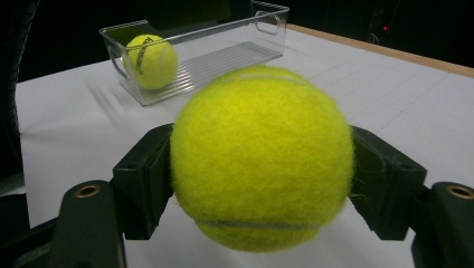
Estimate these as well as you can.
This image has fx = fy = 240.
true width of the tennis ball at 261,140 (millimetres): 47
